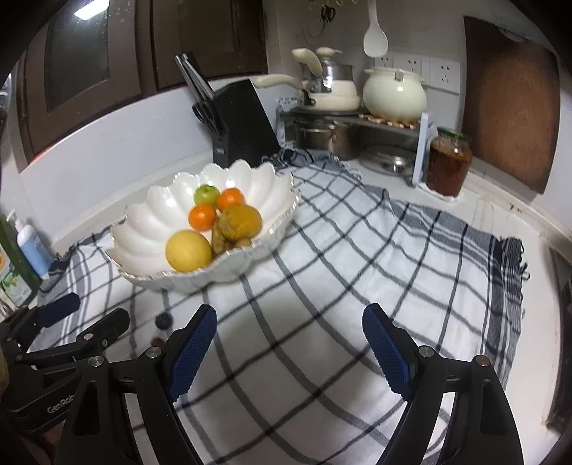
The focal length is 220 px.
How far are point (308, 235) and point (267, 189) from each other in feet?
0.360

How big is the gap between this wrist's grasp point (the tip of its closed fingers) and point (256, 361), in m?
0.093

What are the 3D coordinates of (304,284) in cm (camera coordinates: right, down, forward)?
(1.8, 4.4, 25.0)

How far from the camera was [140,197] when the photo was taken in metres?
0.440

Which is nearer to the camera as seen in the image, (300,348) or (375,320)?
(375,320)

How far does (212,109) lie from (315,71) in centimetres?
25.4

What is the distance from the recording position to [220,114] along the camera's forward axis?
38.5cm

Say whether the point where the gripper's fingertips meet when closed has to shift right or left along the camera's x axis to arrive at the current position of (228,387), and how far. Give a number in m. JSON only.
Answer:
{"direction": "left", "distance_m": 0.055}

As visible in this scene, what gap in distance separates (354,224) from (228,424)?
0.304m

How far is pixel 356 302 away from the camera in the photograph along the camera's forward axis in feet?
0.739

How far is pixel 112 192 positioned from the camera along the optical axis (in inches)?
15.52

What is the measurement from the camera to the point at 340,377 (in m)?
0.165

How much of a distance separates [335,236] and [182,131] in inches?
17.68

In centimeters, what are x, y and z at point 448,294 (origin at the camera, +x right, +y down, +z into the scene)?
(19.5, 5.9, 21.4)

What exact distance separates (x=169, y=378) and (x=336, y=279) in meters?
0.216

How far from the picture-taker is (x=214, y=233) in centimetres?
27.6

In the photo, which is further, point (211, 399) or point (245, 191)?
point (245, 191)

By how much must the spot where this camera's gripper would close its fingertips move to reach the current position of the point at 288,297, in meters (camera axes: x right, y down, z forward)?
(-0.002, 0.020, 0.109)

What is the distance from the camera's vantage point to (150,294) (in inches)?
9.73

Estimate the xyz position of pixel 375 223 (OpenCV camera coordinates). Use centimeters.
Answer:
(13.6, -3.6, 32.7)

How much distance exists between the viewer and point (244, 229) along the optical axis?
271 millimetres

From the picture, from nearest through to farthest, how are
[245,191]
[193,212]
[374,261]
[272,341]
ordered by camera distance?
[272,341] → [374,261] → [193,212] → [245,191]

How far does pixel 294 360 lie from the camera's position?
0.183 meters

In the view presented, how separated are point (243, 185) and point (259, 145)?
0.175m

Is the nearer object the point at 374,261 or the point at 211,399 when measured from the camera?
the point at 211,399

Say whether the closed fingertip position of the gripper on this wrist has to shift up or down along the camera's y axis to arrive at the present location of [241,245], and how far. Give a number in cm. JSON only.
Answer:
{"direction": "up", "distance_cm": 3.8}

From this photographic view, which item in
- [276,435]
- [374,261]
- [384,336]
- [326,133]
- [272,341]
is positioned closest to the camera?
[384,336]
